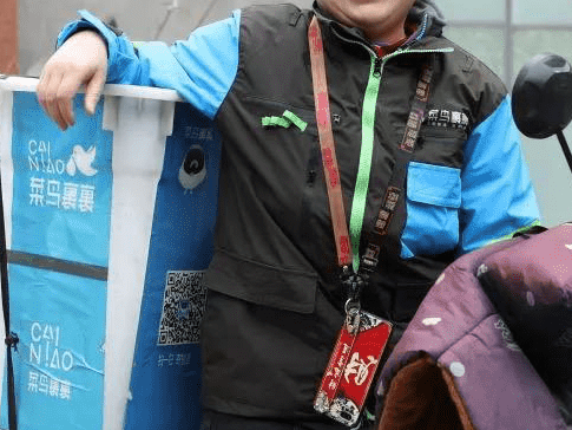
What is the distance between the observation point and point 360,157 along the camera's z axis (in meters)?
2.36

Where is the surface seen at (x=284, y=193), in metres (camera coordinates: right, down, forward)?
(0.00, -0.03, 2.37)

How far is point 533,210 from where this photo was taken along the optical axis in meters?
2.54

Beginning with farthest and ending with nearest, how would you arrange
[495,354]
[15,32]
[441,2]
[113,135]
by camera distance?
[441,2]
[15,32]
[113,135]
[495,354]

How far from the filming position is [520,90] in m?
2.01

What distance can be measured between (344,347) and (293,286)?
0.12 m

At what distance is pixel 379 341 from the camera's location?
7.62 ft

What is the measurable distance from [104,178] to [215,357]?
324 millimetres

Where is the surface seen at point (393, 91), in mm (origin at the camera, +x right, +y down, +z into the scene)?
(170, -195, 2436)

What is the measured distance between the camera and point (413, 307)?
242 cm

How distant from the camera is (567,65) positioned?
79.6 inches

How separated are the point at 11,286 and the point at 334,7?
2.28 feet

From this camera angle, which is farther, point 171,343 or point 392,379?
point 171,343

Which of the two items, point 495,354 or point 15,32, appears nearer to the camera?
point 495,354

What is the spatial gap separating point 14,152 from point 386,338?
0.68 meters

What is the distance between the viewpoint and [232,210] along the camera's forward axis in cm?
243

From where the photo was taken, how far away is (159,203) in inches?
94.4

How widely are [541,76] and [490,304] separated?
0.31 metres

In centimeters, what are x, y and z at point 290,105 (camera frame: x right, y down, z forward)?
(1, -17, 240)

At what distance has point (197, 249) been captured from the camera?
8.06 feet

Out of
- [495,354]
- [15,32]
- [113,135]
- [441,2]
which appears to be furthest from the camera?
[441,2]

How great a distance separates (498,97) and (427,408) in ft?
2.41

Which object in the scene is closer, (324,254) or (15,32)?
(324,254)
